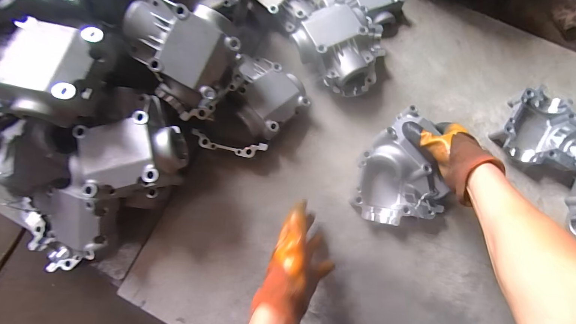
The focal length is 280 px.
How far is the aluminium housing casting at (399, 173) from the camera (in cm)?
47.2
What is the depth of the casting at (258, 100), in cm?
50.5
